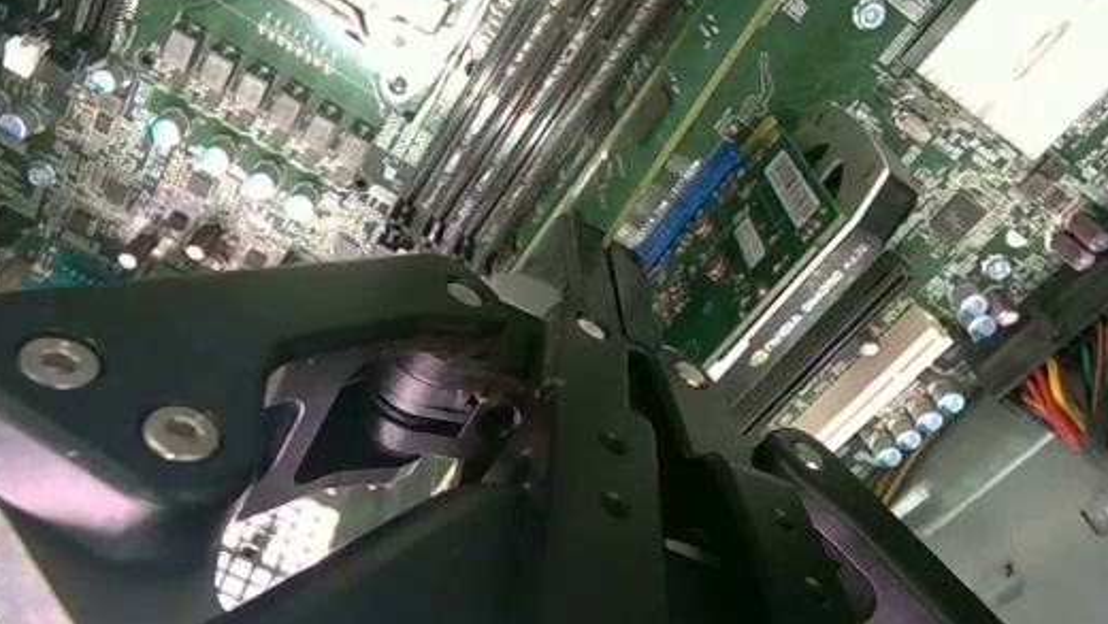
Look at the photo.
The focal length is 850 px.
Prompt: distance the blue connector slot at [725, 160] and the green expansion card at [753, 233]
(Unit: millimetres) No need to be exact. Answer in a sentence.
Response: It's about 38 millimeters.

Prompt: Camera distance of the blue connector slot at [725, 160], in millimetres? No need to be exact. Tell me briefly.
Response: Maybe 228 millimeters.

